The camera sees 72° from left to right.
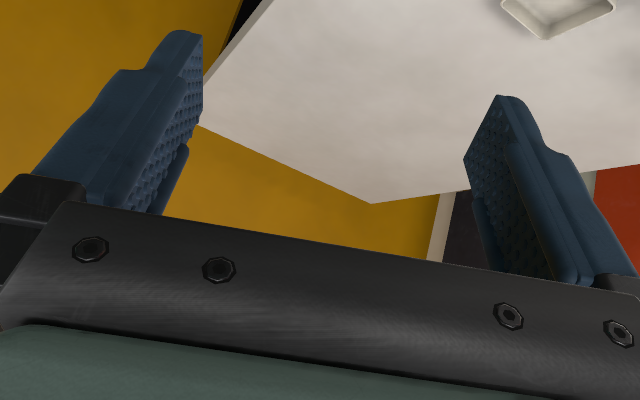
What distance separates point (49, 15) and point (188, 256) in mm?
1598

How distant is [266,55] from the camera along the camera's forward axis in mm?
877

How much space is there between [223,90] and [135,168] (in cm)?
104.5

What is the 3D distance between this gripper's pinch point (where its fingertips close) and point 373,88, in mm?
765

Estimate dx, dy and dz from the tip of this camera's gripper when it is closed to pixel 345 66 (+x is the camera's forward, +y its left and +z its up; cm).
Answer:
(68.7, -4.0, 22.0)

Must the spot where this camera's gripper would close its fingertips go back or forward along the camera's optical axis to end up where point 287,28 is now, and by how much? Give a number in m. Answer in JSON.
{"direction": "forward", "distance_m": 0.625}

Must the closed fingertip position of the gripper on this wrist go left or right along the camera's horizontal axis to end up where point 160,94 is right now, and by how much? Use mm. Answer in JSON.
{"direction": "left", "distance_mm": 48}

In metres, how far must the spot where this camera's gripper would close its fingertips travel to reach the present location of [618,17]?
0.590

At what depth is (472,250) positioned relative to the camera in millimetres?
1543

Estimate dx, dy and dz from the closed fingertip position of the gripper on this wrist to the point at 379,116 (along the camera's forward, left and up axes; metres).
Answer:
(0.838, -0.125, 0.154)

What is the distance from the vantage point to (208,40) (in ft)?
5.140

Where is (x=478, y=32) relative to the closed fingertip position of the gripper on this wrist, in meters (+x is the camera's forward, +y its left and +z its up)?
(0.505, -0.227, 0.216)

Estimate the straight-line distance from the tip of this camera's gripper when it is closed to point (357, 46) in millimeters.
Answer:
664

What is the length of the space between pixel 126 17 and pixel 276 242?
5.316 feet

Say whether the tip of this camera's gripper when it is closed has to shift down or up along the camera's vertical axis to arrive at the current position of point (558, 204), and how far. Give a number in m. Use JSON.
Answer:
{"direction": "down", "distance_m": 0.034}

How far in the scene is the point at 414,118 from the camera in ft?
3.126

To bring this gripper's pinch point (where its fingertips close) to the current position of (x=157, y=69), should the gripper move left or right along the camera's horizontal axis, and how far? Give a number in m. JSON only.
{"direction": "left", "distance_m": 0.051}

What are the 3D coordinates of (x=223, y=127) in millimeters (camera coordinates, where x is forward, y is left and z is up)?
(1325, 290, 218)

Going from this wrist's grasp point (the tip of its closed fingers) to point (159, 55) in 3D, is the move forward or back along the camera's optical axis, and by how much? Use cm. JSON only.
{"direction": "back", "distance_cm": 2.8}

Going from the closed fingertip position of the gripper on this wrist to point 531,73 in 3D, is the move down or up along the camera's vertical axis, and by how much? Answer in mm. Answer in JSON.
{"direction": "up", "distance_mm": 170}
